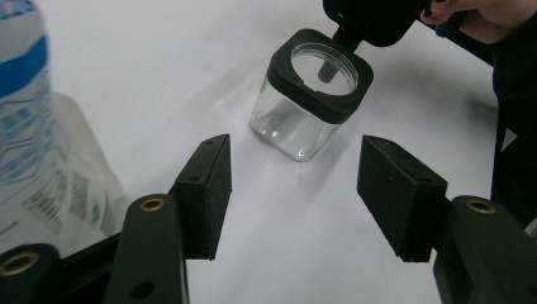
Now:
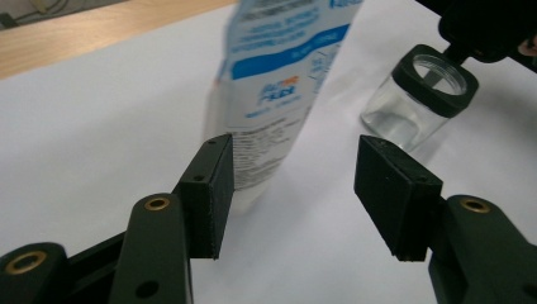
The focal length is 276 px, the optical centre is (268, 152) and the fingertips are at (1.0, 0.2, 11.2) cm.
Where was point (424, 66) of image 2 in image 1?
[314, 55]
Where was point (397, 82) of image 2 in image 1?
[274, 87]
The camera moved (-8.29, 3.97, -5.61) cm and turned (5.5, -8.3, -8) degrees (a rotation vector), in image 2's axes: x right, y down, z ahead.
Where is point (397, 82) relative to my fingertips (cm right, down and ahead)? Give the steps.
Same point in image 1: (274, 87)
Lens distortion: small
Corrected for the turn = (274, 87) rotated by (-5.5, 8.3, 8) degrees = (321, 118)
Shift in x = 321 - 397 = -76 px
Pixels from centre = 321 - 268 = 53 px
Depth = (focal length × move right - pixels from centre × move ahead) / shift = (276 × (-8.29) - 53 × (-5.61)) / (-76) = (-2288.04 - (-297.33)) / (-76) = -1990.71 / (-76) = 26.2 cm
Right of the camera = (x - centre x) × depth / focal length = (397 - 268) × 26.2 / 276 = 12.2 cm
Down from the camera = (y - centre y) × depth / focal length = (82 - 152) × 26.2 / 276 = -6.6 cm
Offset = (right, down, depth) - fingertips = (12.2, -6.6, 26.2) - (1.0, 0.2, 11.2) = (11.2, -6.8, 15.0) cm
Is that point where the fingertips would close? no
